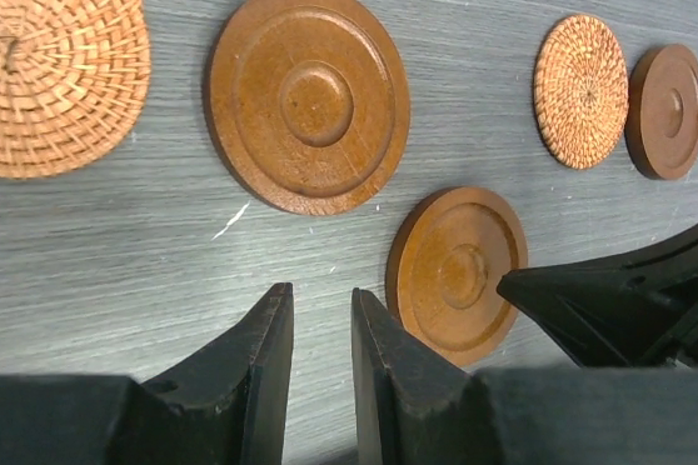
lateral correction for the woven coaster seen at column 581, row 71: right
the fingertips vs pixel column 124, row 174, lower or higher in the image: lower
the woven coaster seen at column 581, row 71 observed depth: 13 inches
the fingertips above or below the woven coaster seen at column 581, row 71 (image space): below
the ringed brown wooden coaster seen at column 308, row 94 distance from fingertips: 5 inches
